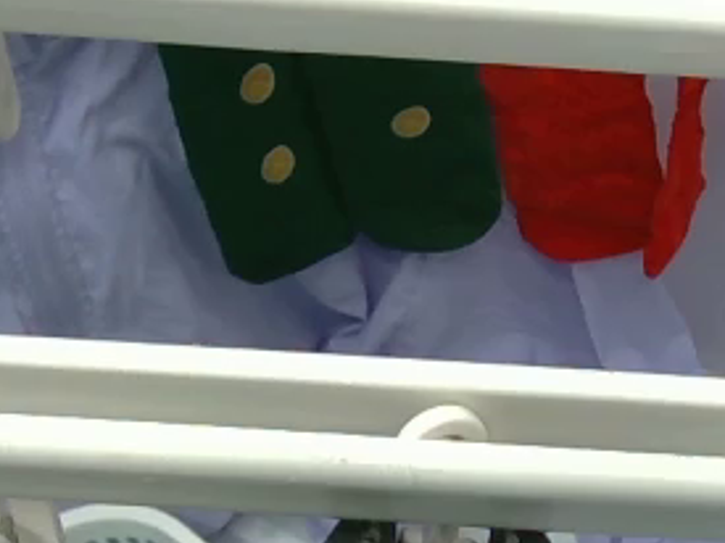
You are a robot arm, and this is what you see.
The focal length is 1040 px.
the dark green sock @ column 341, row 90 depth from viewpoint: 48.3 cm.
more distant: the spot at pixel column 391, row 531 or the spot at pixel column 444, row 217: The spot at pixel column 444, row 217.
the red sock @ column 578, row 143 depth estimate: 50.1 cm.
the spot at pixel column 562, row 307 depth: 58.6 cm.
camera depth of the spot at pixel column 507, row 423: 12.2 cm.
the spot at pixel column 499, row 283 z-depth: 58.3 cm.
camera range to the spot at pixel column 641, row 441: 12.1 cm.
